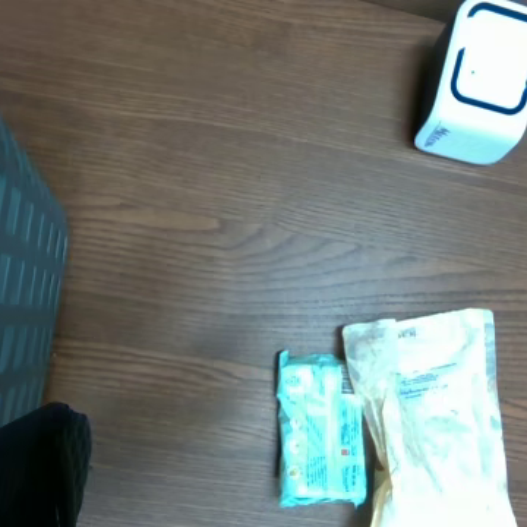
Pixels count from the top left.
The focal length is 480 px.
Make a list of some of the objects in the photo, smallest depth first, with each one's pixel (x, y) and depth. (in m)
1. small light blue packet: [319, 415], 0.399 m
2. white plastic packet: [426, 387], 0.416 m

